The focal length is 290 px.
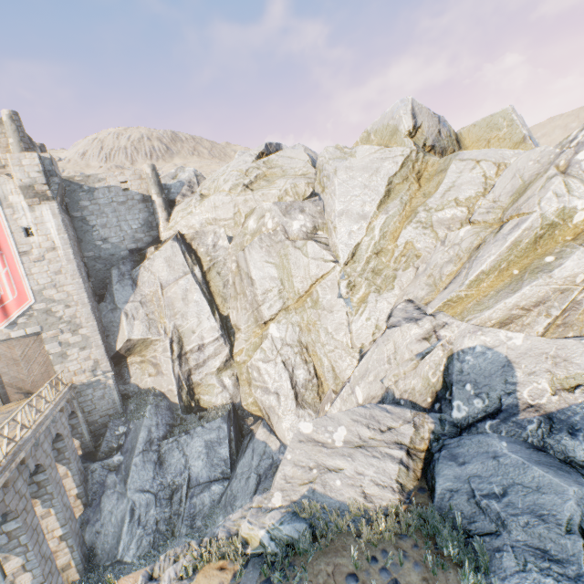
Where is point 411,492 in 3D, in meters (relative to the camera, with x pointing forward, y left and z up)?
(6.22, -2.54, -4.27)

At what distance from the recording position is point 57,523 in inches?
556

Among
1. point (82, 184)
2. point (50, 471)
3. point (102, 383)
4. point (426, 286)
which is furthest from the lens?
point (82, 184)

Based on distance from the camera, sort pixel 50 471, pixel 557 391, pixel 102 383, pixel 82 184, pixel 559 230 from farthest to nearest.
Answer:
pixel 82 184
pixel 102 383
pixel 50 471
pixel 559 230
pixel 557 391

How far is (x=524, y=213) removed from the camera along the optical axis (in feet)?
29.7

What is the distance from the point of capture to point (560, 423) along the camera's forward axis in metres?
5.74

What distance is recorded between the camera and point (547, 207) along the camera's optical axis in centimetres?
839

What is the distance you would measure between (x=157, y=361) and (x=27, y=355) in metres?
7.72

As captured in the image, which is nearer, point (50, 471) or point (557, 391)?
point (557, 391)

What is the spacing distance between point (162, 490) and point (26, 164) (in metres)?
21.0

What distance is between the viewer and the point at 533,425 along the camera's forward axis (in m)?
6.03

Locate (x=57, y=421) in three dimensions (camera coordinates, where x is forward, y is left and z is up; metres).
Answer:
(16.31, 13.13, -7.21)

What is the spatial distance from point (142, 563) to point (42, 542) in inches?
183

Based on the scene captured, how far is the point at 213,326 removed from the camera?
20.3m

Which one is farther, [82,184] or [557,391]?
[82,184]

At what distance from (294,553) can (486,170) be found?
1609 cm

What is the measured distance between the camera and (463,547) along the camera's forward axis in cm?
483

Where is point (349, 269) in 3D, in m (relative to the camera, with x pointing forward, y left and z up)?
(15.13, -2.96, 1.16)

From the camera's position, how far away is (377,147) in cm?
1673

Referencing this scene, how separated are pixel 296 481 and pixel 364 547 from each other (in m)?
1.96

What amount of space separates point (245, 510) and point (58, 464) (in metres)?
16.1

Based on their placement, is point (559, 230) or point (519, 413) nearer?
point (519, 413)

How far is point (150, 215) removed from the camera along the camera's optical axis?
78.2ft
